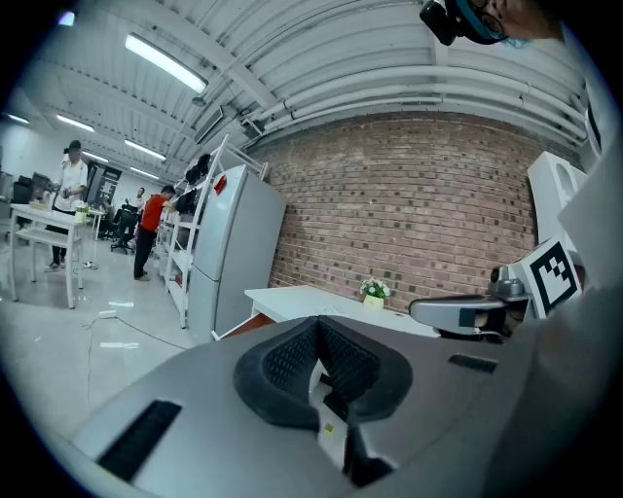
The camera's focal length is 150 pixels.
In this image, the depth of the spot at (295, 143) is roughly five feet.
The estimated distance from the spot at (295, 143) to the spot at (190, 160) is ten feet.
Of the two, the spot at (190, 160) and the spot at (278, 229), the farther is the spot at (190, 160).
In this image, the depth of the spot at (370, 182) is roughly four feet.
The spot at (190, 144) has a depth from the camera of seven feet.
